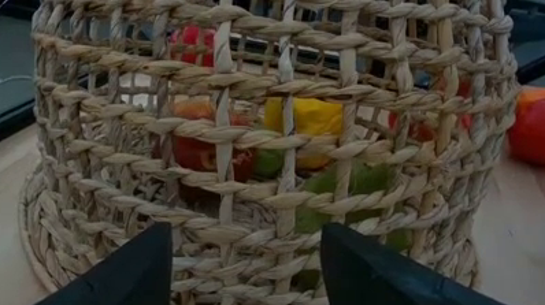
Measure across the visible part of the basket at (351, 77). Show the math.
Physical size ≈ 24.9 cm
Edge pixels: (41, 153), (499, 153)
Apparent size = 499 - 41 = 458 px
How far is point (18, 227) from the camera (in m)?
0.332
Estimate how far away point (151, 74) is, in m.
0.187
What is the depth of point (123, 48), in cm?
20.1
